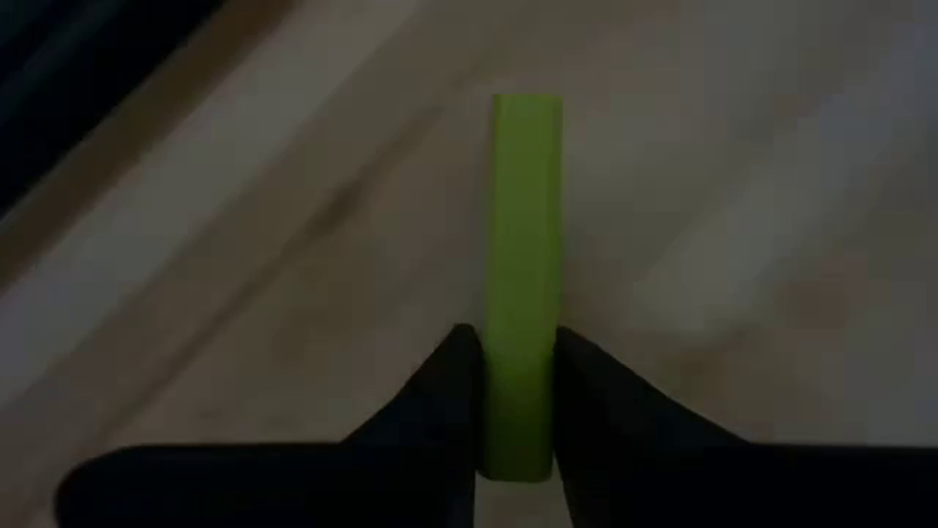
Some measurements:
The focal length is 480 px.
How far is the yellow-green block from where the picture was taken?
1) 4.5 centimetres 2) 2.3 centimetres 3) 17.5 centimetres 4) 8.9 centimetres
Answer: 4
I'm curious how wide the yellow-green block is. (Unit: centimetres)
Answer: 1.5 centimetres
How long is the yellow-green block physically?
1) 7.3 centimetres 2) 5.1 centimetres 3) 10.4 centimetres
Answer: 1
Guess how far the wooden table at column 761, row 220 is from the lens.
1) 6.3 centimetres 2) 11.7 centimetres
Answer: 2
